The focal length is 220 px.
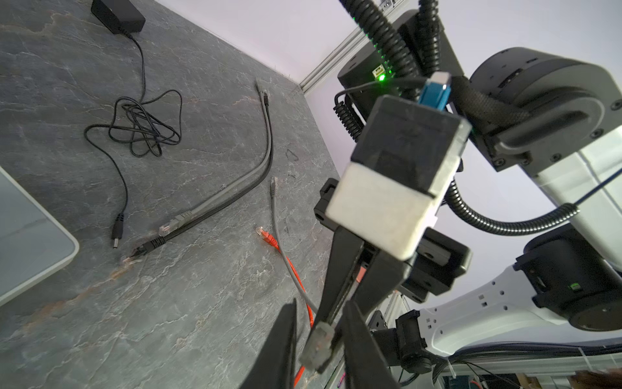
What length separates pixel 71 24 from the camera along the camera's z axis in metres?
0.28

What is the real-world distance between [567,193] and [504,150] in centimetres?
8.4

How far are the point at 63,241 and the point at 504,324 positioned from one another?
51.5cm

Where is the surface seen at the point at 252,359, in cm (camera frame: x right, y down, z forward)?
(-8.1, 20.2, 28.1)

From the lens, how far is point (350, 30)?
29.27 inches

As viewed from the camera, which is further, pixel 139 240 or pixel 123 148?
pixel 123 148

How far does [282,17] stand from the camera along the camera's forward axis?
23.25 inches

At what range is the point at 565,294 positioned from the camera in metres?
0.26

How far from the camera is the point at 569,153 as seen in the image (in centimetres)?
14.5

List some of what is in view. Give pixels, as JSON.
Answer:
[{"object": "plug", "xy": [317, 347]}]

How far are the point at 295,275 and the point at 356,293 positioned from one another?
291 mm

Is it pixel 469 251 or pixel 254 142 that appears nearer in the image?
pixel 469 251

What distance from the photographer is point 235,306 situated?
292mm

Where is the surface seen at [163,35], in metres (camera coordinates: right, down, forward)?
(-0.271, -0.260, 0.391)

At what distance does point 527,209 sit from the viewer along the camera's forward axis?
23.25 inches

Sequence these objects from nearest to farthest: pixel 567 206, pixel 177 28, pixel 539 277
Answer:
pixel 567 206 < pixel 539 277 < pixel 177 28

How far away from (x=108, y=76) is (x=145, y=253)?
0.23 m

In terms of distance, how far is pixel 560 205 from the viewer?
0.18 m
